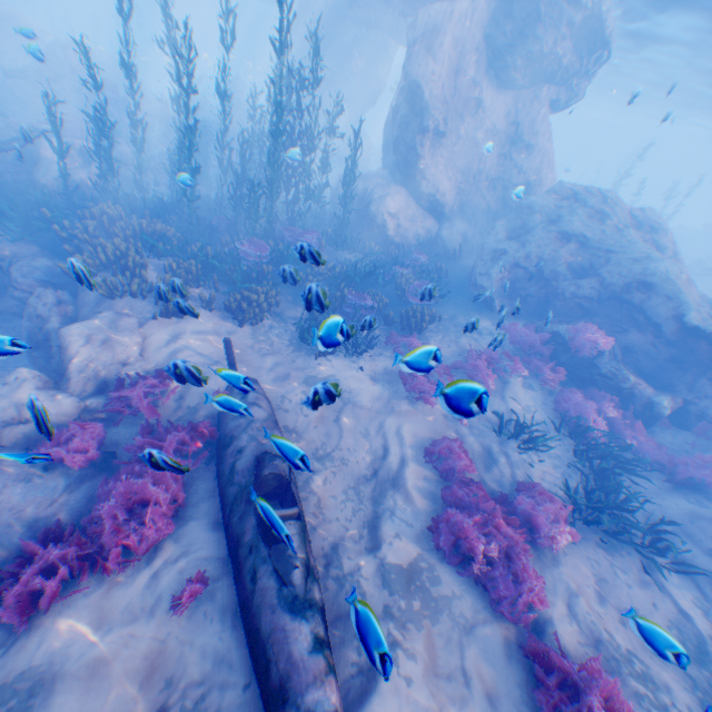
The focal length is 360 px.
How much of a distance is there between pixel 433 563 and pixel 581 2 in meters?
21.8

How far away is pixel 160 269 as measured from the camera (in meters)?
11.3

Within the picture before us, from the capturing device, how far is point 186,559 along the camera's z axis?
5.46 meters

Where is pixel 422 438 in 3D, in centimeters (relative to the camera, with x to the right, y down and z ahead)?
(169, 212, 911)

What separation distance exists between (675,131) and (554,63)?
56299 millimetres

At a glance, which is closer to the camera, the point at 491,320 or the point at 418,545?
the point at 418,545

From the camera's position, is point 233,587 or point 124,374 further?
point 124,374

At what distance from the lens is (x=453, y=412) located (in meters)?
3.25

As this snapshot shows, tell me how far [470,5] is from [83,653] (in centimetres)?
2282

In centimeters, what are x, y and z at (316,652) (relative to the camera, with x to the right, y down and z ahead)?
(-46, 344, 413)

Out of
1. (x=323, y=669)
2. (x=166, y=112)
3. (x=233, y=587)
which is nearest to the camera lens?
(x=323, y=669)

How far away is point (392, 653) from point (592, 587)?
4.51m

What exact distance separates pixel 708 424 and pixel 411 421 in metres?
9.21

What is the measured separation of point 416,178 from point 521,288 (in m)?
6.91

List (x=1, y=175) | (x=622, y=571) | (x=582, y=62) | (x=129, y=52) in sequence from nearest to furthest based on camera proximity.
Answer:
1. (x=622, y=571)
2. (x=129, y=52)
3. (x=1, y=175)
4. (x=582, y=62)

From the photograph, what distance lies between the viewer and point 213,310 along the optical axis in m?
10.8

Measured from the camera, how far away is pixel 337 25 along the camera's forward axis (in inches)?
960

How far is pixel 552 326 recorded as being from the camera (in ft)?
39.9

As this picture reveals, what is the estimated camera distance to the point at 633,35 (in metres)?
20.6

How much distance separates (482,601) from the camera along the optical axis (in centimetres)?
575

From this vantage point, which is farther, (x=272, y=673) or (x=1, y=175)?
(x=1, y=175)

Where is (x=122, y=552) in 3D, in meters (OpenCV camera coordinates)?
(-3.56, 3.00, 5.43)

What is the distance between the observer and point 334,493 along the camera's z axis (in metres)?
7.18
